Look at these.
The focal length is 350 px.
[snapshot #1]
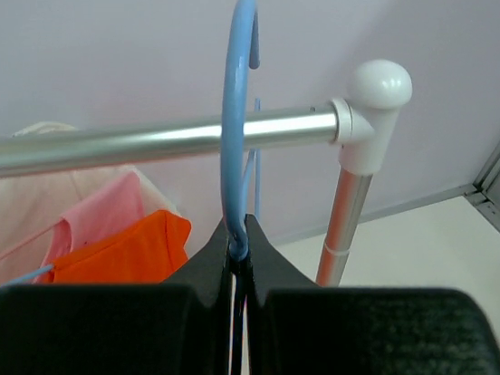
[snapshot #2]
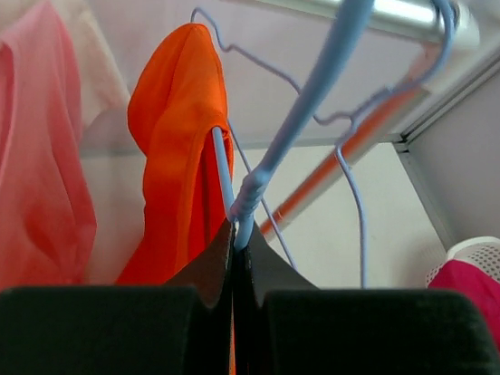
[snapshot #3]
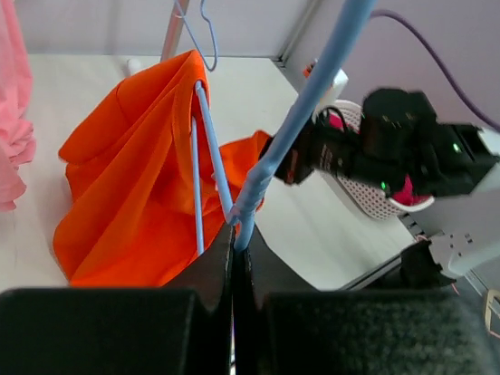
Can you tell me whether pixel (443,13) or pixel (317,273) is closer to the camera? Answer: The nearer one is pixel (317,273).
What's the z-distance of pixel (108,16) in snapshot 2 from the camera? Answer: About 0.402 m from the camera.
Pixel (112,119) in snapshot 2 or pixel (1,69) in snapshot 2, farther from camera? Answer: I think pixel (112,119) in snapshot 2.
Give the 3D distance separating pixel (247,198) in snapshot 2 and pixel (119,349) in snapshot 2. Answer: Around 0.081 m.
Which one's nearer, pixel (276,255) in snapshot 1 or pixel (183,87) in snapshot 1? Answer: It's pixel (276,255) in snapshot 1.
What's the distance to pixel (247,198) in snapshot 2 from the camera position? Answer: The depth is 0.110 m.
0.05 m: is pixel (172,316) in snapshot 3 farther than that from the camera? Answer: no
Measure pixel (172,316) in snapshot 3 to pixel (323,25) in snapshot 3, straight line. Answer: Somewhere around 1.190 m.
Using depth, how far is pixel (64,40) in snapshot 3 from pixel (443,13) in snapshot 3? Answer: About 0.875 m, straight-line.
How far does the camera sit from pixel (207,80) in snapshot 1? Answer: Roughly 0.446 m.
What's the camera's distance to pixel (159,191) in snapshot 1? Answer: 0.548 m, roughly.
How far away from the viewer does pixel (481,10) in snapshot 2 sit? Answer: I'd estimate 0.167 m.
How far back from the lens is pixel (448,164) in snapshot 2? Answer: 0.886 m.
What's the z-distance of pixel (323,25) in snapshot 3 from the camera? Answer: It's about 1.081 m away.
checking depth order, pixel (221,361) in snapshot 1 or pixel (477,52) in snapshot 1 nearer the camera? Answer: Looks like pixel (221,361) in snapshot 1.
